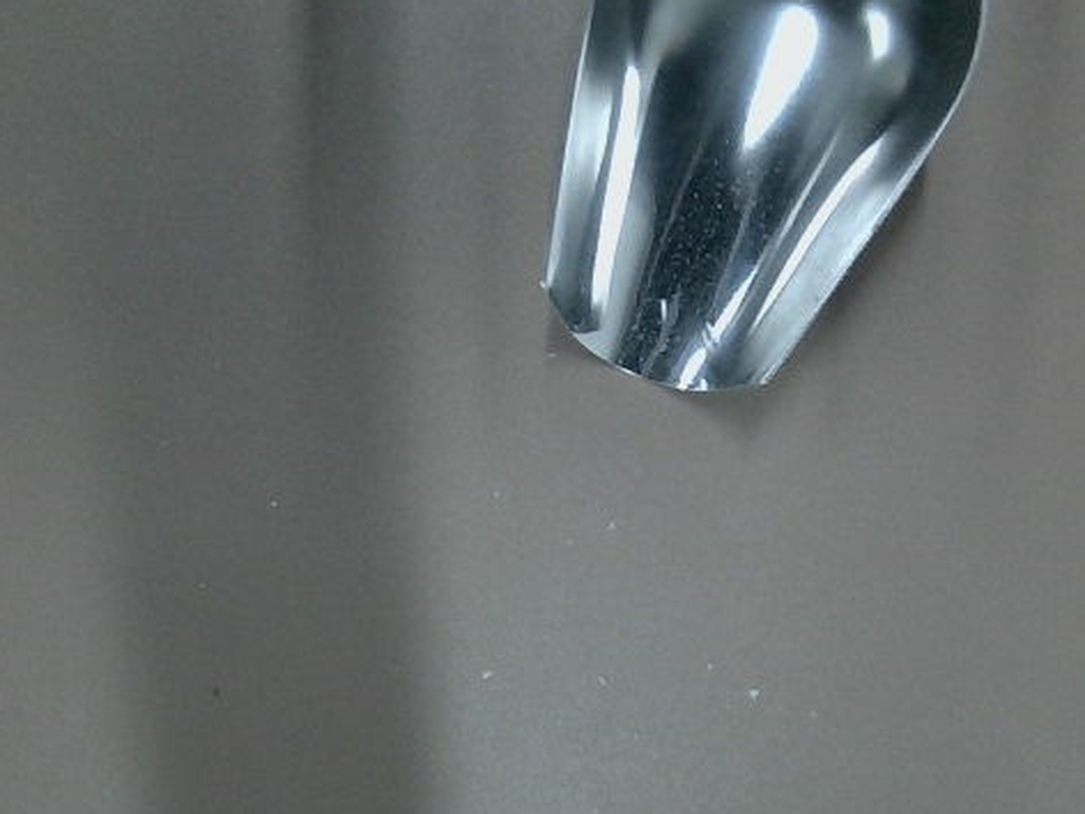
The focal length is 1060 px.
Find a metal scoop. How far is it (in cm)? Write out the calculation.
Location: (757, 113)
Opposite edges: (569, 141), (900, 193)
Size in the image = sqrt((900 - 569)^2 + (193 - 141)^2) = 335 px
Actual size: about 9.1 cm
Depth = focal length * actual size / size in the image = 1060 * 9.1 / 335 = 28.8 cm
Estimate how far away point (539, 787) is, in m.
0.33
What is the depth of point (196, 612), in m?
0.32
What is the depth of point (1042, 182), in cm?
30.4
